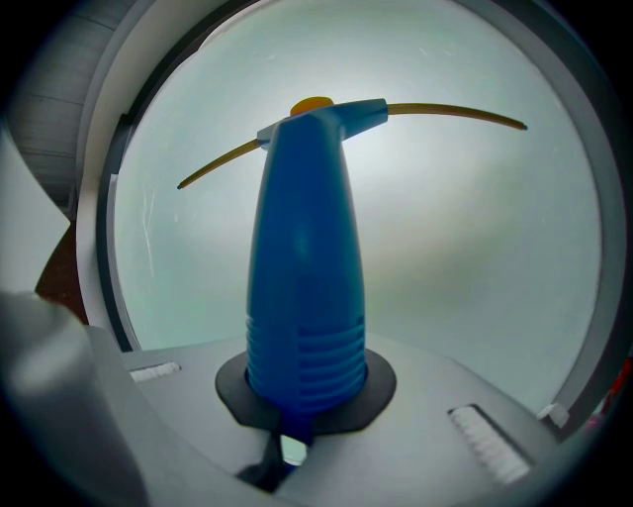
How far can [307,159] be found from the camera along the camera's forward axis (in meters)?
0.056

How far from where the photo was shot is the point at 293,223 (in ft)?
0.165

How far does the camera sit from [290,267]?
0.155 feet

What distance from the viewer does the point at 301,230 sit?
0.050 m
